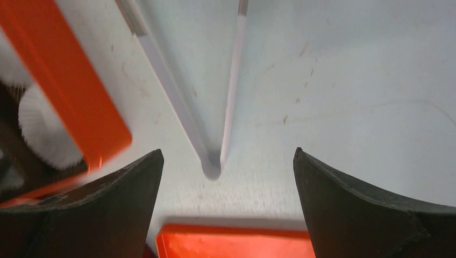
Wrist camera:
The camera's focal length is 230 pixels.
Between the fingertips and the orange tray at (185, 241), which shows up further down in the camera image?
The orange tray at (185, 241) is further down in the camera image.
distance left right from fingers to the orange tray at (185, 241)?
5 centimeters left, more or less.
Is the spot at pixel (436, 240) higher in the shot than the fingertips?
No.
